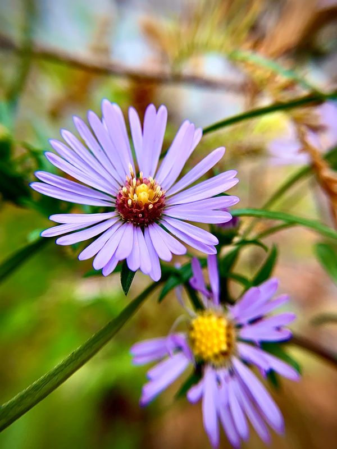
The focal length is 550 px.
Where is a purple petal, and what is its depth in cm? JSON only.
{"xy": [68, 195], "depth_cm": 7.4}
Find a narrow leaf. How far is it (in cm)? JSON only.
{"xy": [266, 267], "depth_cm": 8.8}
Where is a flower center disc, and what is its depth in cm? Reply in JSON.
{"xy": [140, 200], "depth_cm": 7.4}
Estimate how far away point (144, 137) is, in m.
0.077
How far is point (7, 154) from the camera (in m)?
0.102
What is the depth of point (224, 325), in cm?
8.9
